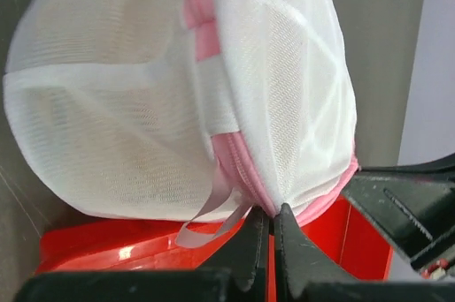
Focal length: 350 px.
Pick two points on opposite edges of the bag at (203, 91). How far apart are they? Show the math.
Actual size ≈ 17.5 cm
Edge pixels: (4, 91), (352, 91)
Size in the image = 352 - 4 = 348 px
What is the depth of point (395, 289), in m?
0.033
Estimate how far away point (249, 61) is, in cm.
12.2
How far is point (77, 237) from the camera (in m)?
0.232
